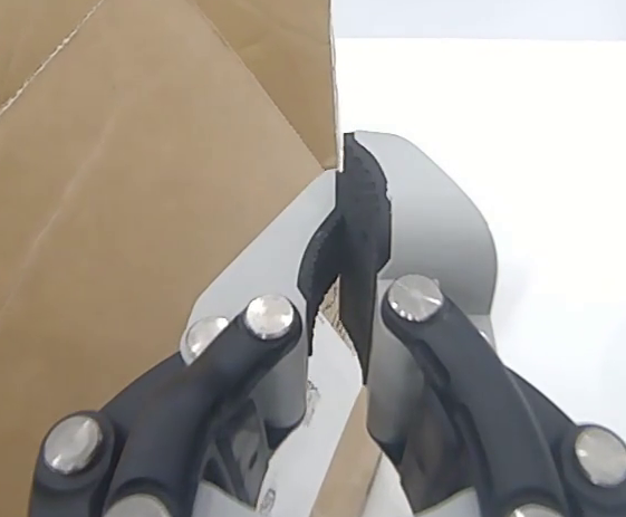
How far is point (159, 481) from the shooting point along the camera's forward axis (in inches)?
2.70

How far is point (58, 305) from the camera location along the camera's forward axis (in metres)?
0.133

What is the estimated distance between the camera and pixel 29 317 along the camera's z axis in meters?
0.128

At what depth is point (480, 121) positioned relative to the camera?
1.377 ft

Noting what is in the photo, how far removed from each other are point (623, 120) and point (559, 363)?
189 millimetres

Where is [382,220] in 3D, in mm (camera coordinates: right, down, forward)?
(12, -7, 102)

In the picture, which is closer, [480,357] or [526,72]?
[480,357]

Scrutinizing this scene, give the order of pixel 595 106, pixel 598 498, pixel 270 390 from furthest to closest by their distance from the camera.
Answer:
pixel 595 106 > pixel 270 390 > pixel 598 498

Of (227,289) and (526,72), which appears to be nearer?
(227,289)

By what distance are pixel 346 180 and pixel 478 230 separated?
0.032 meters

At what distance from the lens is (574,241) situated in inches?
13.37

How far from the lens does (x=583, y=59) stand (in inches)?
15.99

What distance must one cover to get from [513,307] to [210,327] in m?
0.286

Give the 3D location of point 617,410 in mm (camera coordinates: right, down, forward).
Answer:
(161, 82, 287)

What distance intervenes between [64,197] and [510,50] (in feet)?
1.384

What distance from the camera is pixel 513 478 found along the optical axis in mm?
65

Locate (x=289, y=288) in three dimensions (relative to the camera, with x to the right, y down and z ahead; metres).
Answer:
(-0.005, 0.005, 0.097)

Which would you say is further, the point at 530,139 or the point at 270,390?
the point at 530,139

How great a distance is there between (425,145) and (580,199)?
0.434ft

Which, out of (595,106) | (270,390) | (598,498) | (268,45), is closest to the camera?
(598,498)

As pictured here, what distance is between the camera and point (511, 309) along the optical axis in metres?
0.337

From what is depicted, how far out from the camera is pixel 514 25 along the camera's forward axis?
133.6 cm

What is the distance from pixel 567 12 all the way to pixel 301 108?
137.9 centimetres
